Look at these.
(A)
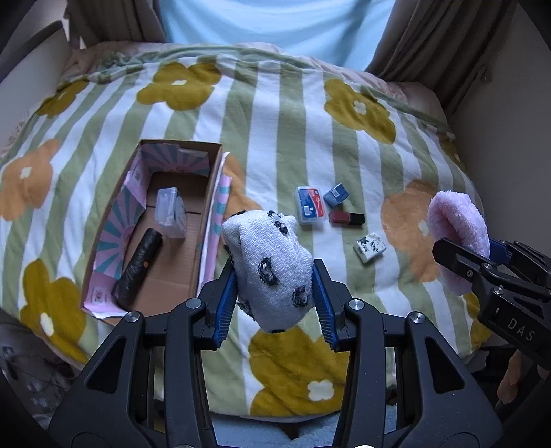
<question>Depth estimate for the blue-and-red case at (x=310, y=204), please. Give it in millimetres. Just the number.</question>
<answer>411</answer>
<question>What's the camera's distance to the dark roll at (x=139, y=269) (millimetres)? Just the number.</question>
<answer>288</answer>
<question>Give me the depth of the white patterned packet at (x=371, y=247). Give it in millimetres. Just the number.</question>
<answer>395</answer>
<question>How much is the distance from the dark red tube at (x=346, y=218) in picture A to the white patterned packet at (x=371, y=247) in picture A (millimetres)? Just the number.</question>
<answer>82</answer>
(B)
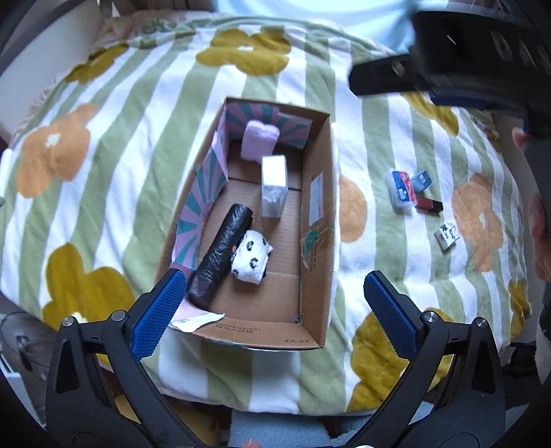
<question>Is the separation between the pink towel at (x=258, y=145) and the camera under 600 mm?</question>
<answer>yes</answer>
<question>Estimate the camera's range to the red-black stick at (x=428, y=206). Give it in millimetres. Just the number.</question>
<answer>362</answer>
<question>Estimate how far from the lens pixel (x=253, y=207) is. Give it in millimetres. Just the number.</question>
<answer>323</answer>
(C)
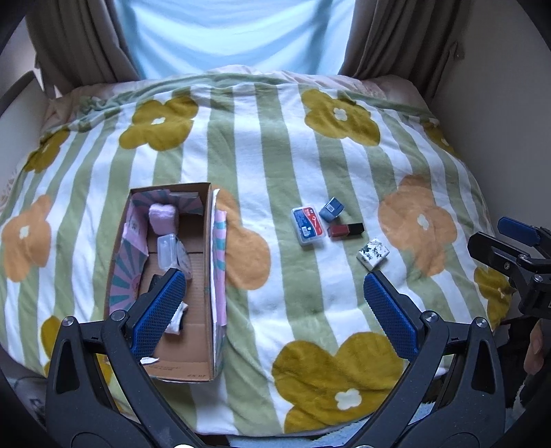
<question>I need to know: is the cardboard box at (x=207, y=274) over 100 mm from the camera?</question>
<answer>yes</answer>
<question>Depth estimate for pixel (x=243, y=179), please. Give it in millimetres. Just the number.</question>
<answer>474</answer>
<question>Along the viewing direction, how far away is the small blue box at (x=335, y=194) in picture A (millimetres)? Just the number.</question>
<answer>427</answer>
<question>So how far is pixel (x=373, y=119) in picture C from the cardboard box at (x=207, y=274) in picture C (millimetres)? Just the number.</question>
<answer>639</answer>
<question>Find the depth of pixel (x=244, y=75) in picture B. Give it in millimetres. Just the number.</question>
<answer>396</answer>
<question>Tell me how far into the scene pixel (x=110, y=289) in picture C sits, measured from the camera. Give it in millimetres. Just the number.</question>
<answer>233</answer>
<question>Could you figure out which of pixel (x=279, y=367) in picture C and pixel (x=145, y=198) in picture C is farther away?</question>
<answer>pixel (x=145, y=198) in picture C</answer>
